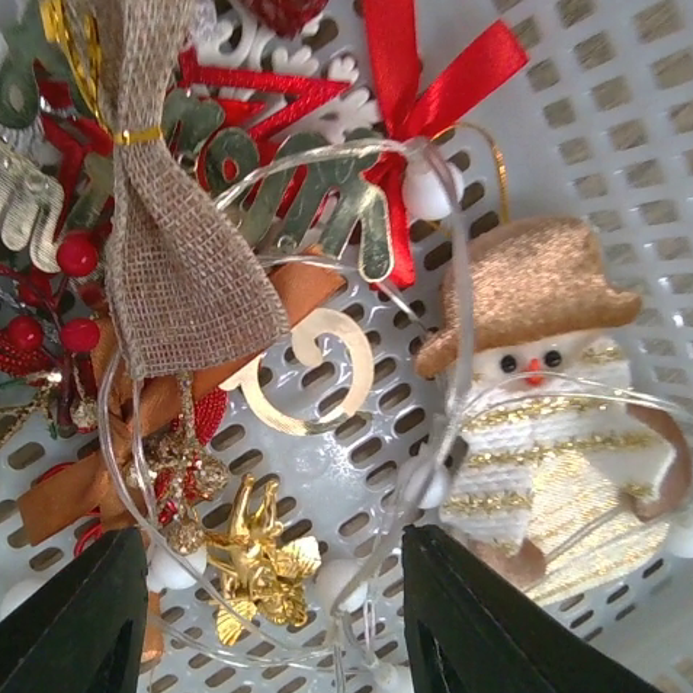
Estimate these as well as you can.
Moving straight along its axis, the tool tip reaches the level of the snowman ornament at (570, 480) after 6.3 cm.
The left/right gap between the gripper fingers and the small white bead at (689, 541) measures 13.6 cm right.
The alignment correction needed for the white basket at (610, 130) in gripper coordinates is 8.0 cm right and 6.3 cm up.
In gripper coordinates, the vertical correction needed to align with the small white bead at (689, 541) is 6.1 cm down.
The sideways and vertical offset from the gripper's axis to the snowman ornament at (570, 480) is 8.7 cm right and 3.2 cm down.
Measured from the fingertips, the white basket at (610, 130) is 12.5 cm away.
